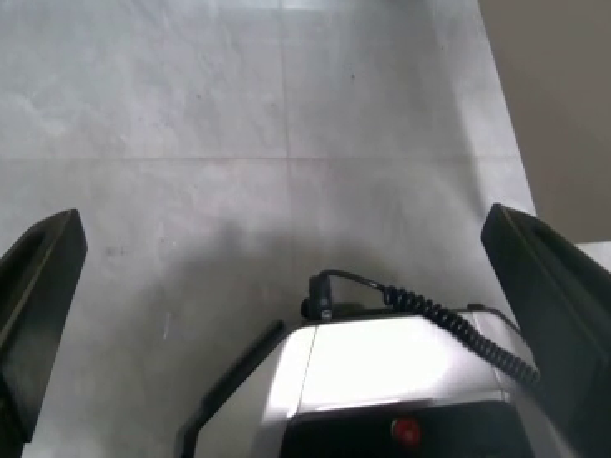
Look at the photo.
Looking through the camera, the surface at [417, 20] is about 34.6 inches away.
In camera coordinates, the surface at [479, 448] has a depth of 22.0 inches.
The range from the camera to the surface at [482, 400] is 22.0 inches.
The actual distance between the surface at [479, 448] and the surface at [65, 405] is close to 19.9 inches.
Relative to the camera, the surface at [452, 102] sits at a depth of 34.7 inches.
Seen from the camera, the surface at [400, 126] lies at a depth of 33.5 inches.
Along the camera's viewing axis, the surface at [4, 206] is 26.8 inches out.
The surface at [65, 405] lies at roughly 26.7 inches from the camera.
